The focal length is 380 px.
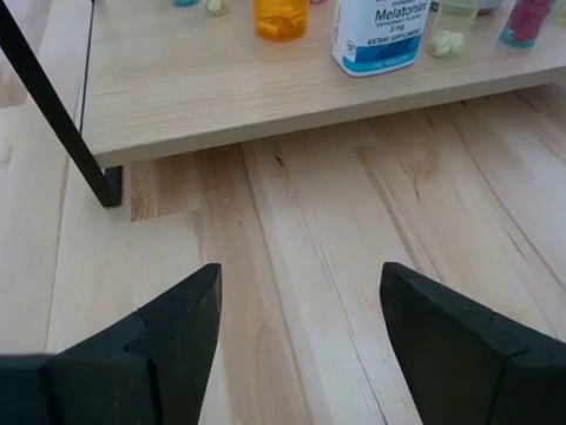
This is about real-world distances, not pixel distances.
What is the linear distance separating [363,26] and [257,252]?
0.471 ft

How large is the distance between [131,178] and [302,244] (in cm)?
12.7

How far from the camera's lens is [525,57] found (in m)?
0.260

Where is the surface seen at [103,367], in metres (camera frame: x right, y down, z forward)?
(-0.022, 0.019, 0.047)

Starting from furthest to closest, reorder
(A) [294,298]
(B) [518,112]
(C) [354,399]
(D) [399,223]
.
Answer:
(B) [518,112] > (D) [399,223] > (A) [294,298] > (C) [354,399]

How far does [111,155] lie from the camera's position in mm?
216

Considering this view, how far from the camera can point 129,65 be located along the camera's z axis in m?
0.263

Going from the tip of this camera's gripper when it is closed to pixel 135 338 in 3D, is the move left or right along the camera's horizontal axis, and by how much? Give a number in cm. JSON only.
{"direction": "left", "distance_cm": 3.3}

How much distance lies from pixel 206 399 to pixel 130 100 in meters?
0.179

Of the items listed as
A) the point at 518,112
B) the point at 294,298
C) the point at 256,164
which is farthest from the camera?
the point at 518,112

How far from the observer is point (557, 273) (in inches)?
8.41

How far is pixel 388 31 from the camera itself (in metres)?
0.222

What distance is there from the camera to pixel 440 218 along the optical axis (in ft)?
0.779

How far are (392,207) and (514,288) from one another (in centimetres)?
7.9

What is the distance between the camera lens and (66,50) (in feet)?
1.188

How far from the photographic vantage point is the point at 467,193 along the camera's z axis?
249 mm

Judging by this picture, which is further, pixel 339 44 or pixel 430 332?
pixel 339 44

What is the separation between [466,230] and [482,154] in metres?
0.070

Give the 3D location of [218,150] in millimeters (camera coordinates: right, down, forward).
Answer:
(-46, -44, 276)

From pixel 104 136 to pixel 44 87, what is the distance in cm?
4.3

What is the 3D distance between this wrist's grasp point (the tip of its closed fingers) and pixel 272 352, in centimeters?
9.6

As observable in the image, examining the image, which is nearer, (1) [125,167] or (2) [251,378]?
(2) [251,378]

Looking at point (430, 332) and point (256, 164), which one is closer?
point (430, 332)

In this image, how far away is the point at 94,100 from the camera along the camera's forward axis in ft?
0.789

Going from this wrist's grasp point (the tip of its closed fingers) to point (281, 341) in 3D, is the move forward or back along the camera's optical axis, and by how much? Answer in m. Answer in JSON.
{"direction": "forward", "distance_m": 0.084}

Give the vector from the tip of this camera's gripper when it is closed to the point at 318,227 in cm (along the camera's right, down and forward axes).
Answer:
(1.4, -1.0, 12.6)

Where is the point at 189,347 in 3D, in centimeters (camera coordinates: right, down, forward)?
(-1.9, 2.7, 7.7)
